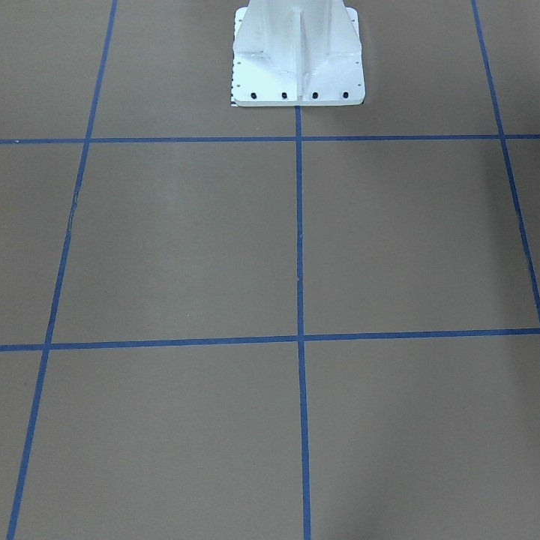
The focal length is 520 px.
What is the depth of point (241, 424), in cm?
77.6
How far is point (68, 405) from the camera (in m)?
0.776
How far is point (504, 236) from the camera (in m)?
0.929
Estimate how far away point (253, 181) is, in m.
0.956
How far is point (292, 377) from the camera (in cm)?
80.9
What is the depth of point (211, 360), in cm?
81.0
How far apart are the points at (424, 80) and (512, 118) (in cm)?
19.7
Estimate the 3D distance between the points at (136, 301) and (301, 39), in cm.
55.1
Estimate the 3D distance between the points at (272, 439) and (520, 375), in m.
0.401
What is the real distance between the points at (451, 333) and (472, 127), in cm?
43.1
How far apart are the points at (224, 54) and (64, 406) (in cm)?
73.9
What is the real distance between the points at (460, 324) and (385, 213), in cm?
23.9
